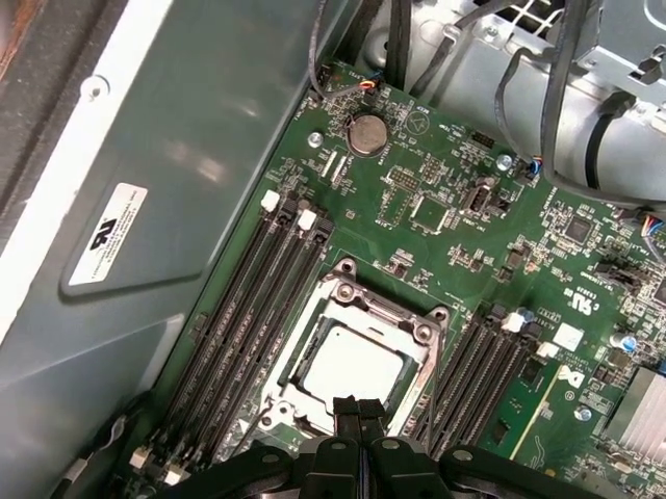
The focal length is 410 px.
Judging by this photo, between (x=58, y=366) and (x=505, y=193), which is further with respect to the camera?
(x=505, y=193)

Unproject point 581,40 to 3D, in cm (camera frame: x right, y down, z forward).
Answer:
(8.7, -7.6, 14.3)

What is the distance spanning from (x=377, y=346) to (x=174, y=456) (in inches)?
4.77

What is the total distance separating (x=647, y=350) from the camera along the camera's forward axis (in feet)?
0.710

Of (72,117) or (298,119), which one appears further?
(298,119)

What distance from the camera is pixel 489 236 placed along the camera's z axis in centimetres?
21.8

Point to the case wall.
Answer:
(177,156)

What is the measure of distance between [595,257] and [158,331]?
0.754ft

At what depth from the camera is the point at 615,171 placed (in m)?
0.225

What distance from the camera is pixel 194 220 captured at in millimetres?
167

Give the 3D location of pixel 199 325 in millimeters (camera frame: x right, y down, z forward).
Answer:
(-72, 38, 221)

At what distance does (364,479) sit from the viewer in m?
0.104

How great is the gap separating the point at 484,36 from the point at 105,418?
0.912 feet

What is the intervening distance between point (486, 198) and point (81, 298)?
0.177 meters

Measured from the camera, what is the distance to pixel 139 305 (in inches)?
6.15

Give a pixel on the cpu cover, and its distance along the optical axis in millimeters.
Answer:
(364, 309), 215 millimeters

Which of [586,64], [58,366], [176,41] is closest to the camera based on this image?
[176,41]

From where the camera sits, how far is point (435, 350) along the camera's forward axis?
0.217m

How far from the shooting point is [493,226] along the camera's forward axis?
0.218 metres
